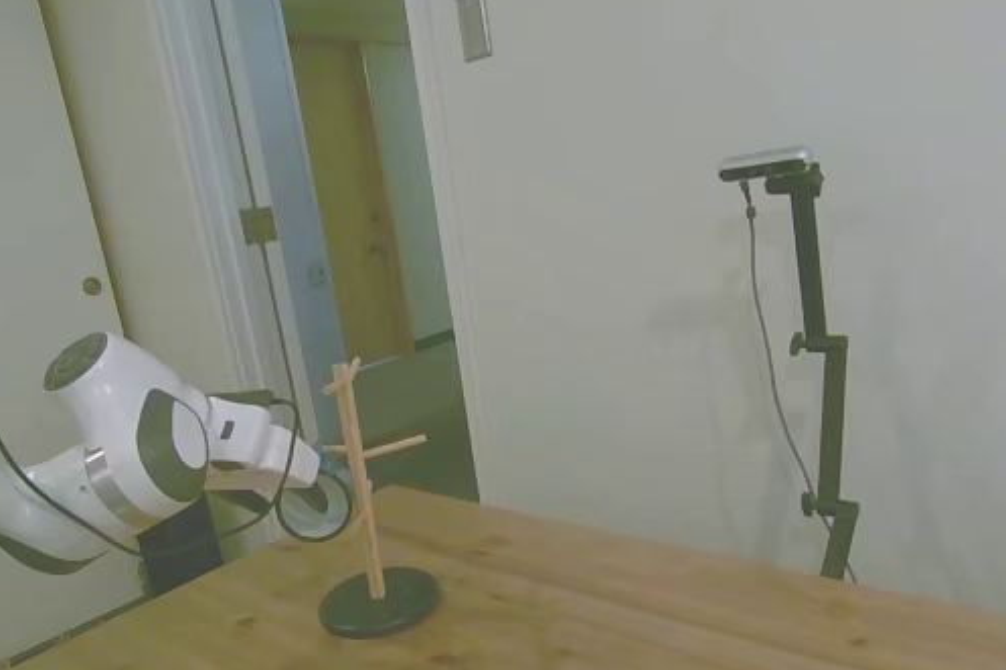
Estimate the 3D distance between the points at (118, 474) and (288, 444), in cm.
18.9
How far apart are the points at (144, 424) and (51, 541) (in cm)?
12.6
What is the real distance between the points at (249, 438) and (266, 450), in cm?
2.5
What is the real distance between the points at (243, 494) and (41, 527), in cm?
29.6
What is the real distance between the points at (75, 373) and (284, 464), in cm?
21.5
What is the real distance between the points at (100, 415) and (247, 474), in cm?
20.0
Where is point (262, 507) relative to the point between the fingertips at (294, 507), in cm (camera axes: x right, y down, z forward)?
-4.1, 0.1, 0.4
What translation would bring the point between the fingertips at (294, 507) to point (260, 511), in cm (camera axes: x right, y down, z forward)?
-4.3, 0.5, 0.0
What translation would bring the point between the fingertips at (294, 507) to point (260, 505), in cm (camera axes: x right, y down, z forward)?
-4.3, -0.2, 0.1
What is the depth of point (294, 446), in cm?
83.5
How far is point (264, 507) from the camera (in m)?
0.991
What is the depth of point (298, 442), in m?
0.841
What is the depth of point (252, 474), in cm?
85.4
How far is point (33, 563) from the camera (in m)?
0.683
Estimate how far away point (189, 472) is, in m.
0.692
